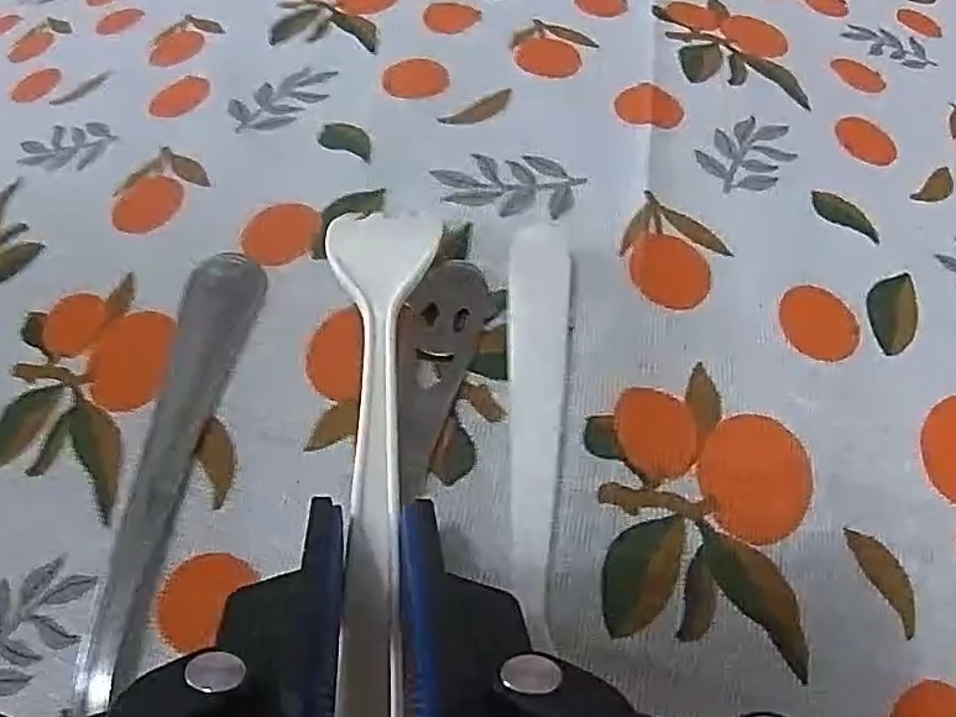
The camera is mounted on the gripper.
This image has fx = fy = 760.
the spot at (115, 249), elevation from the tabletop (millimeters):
0
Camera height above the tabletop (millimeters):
133
